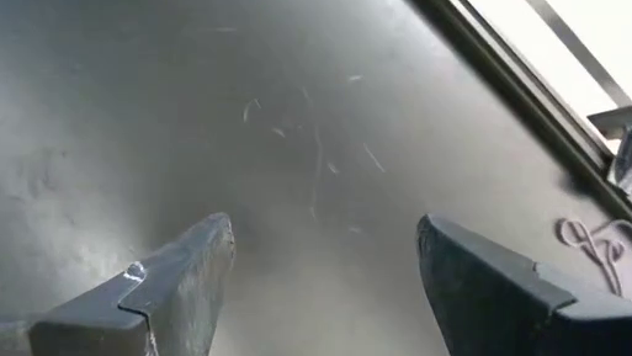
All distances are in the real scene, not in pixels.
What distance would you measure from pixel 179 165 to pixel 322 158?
0.325ft

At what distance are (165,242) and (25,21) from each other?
0.555ft

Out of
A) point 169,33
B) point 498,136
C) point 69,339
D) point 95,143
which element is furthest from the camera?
point 498,136

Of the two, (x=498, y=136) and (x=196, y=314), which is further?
(x=498, y=136)

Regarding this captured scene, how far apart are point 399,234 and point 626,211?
20.8cm

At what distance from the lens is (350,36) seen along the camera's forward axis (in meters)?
0.308

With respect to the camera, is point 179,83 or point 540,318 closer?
point 540,318

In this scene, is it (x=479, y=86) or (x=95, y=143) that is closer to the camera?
(x=95, y=143)

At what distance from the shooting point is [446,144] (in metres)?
0.321

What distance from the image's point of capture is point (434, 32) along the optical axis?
33.0cm

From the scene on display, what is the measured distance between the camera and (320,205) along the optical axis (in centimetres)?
28.7

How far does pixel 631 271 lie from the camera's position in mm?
355

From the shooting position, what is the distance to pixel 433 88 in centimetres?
32.4

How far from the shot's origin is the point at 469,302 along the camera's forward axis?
0.270ft

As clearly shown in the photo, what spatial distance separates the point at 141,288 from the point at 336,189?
0.231m

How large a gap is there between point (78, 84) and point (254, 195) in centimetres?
13.5

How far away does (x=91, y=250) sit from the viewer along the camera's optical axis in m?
0.242

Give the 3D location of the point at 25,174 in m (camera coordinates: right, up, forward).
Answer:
(-0.178, 0.002, 0.236)

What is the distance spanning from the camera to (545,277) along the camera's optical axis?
0.237ft

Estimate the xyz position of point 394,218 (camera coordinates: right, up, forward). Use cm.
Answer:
(5.8, -3.0, 30.2)

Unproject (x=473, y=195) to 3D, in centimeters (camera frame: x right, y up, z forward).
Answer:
(12.3, -1.3, 32.3)

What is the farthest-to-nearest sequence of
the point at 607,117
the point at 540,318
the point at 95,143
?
the point at 607,117, the point at 95,143, the point at 540,318

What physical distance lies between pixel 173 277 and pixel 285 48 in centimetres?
25.0
